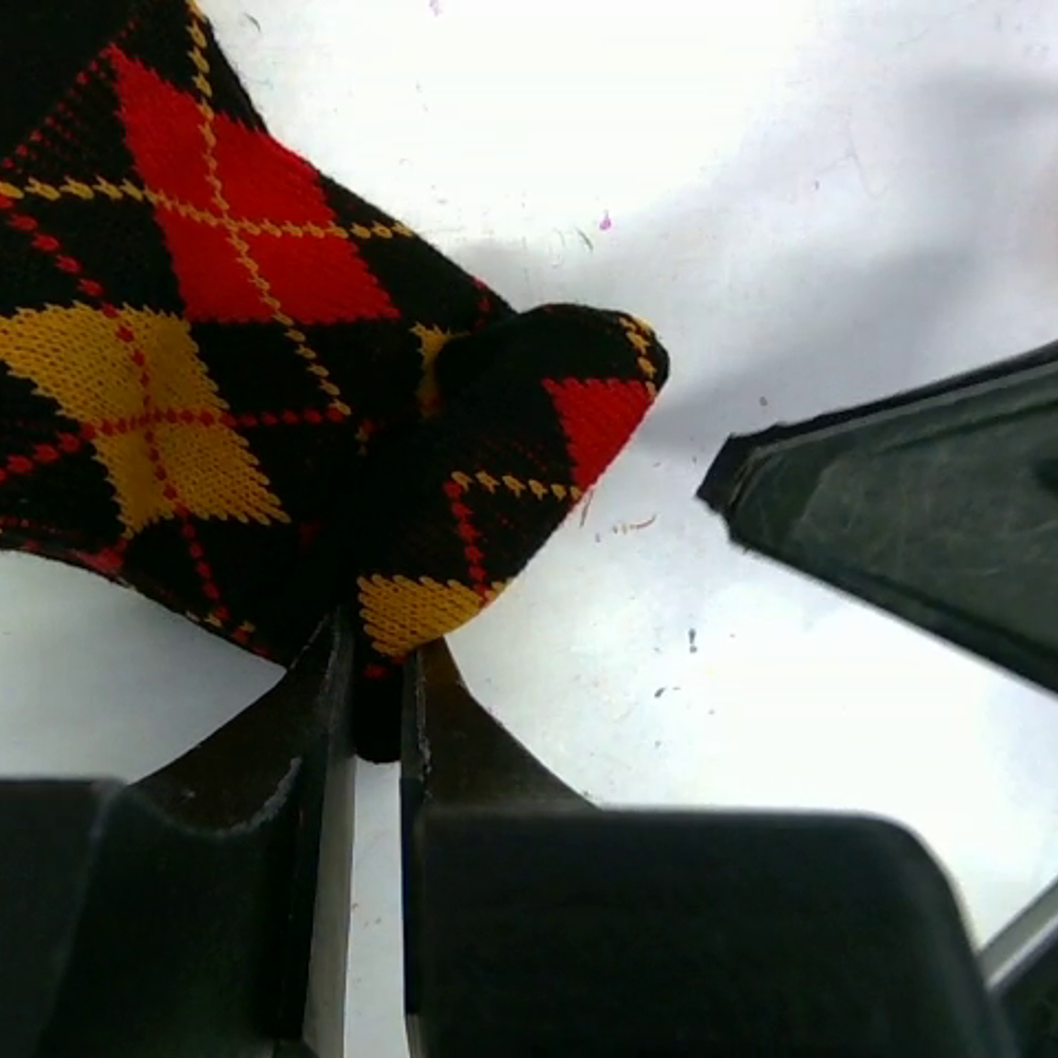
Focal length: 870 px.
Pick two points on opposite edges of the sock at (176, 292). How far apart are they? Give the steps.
Real size ≈ 8.0 cm
Opposite edges: (129, 584), (217, 47)
Size in the image = √((217 − 129)² + (584 − 47)²) = 544 px
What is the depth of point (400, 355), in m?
0.147
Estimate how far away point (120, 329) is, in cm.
12.0
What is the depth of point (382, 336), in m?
0.145
